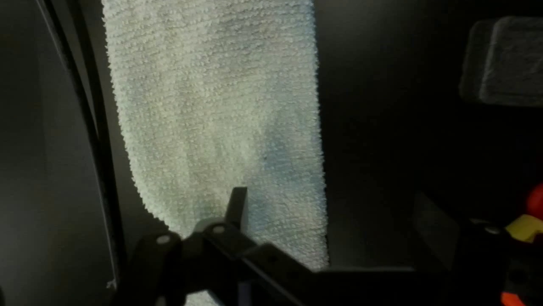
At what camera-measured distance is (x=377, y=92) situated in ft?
0.709

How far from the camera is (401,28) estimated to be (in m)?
0.204

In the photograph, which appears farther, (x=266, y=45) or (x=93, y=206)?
(x=93, y=206)

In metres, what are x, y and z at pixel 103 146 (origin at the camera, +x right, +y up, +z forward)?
(-0.139, 0.007, 0.256)

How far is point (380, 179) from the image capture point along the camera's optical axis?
9.13 inches

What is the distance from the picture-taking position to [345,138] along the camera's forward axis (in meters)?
0.228

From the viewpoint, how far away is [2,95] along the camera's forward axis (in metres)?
0.255

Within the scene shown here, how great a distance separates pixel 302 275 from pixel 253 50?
0.498 ft

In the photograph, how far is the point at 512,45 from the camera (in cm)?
17.6

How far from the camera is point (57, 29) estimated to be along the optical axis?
0.225 m

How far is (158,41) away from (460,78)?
19.8 cm

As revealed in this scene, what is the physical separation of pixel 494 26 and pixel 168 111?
204 mm

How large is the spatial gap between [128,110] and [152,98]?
0.061 feet

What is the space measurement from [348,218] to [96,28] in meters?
0.239

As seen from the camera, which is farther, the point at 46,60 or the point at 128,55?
the point at 46,60

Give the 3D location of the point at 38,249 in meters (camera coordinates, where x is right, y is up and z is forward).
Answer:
(-0.221, -0.089, 0.293)

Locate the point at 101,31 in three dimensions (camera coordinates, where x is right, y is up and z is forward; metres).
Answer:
(-0.127, 0.091, 0.231)

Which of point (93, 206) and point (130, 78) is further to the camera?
point (93, 206)

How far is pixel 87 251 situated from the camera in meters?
0.286

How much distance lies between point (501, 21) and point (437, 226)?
127mm

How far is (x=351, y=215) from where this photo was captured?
0.798 feet
